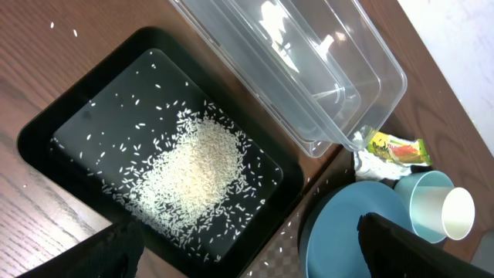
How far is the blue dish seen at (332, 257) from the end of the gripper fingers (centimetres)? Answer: Approximately 35.7 cm.
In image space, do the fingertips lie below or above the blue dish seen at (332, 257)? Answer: Above.
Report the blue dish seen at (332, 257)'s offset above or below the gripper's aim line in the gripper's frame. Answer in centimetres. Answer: Down 26.6 cm.
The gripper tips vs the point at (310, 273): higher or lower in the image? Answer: Higher.
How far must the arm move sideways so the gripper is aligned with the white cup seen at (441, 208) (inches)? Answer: Right 11.1 in.
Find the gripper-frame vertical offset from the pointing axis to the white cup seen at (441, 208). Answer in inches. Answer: Down 6.9 in.
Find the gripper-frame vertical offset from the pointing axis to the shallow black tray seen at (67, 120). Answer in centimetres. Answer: Down 2.7 cm.
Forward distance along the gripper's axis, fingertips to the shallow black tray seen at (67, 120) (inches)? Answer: Approximately 7.0 in.
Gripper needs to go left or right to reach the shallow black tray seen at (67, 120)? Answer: Left.
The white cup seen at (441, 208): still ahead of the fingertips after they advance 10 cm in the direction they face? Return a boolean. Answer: True
